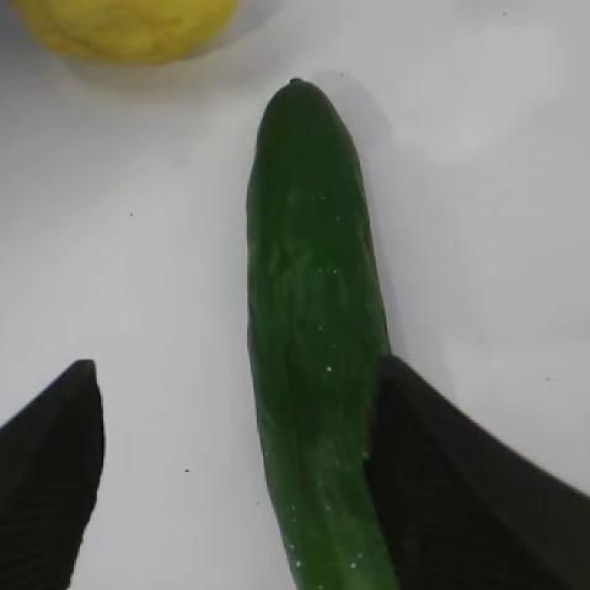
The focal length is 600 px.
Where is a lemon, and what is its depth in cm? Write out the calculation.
Location: (132, 31)
Edges: (31, 31), (215, 31)
Apparent size = 215 − 31 = 184 px
Actual size ≈ 5.5 cm
Depth = focal length × actual size / apparent size = 600 × 5.5 / 184 = 17.9 cm
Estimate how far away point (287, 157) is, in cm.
17.2
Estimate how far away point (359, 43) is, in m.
0.211
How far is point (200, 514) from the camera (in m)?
0.200
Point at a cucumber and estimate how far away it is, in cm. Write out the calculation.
Location: (317, 331)
Edges: (248, 337), (386, 333)
Apparent size = √((386 − 248)² + (337 − 333)²) = 138 px
Actual size ≈ 3.9 cm
Depth = focal length × actual size / apparent size = 600 × 3.9 / 138 = 17.0 cm
